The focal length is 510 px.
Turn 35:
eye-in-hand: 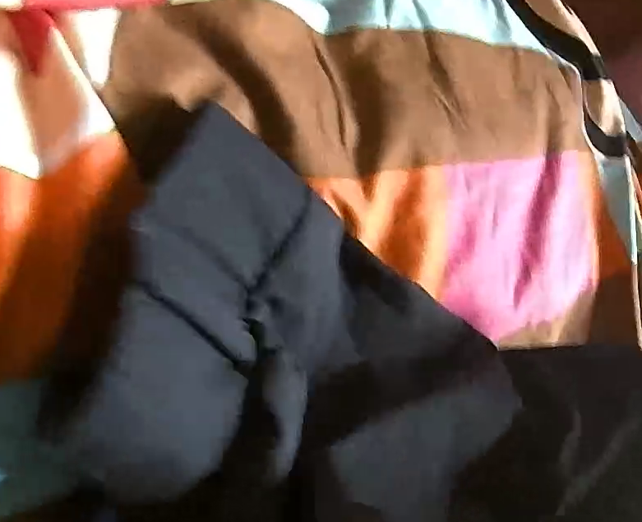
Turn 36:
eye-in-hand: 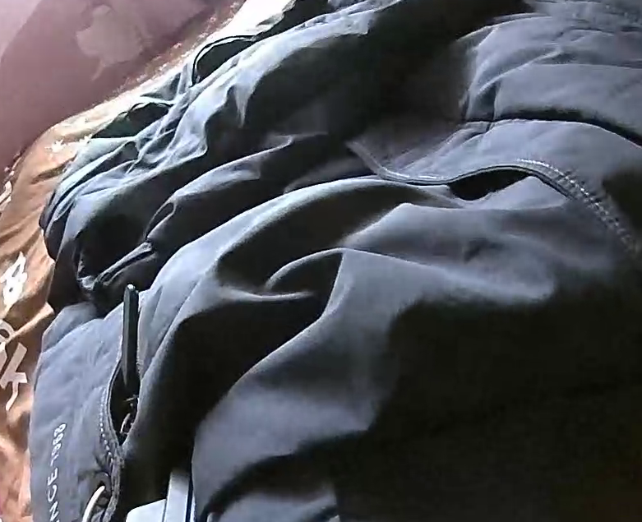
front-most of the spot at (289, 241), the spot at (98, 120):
The spot at (289, 241)
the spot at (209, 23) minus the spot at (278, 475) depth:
936 millimeters
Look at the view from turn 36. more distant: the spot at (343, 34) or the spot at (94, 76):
The spot at (94, 76)
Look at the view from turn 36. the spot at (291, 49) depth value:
308 millimeters
